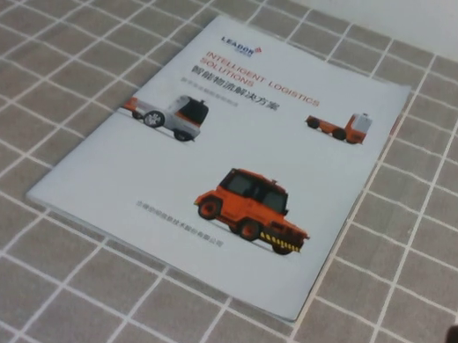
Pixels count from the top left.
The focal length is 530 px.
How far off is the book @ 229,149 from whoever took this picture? 45.1 cm
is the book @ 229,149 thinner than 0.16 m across nope
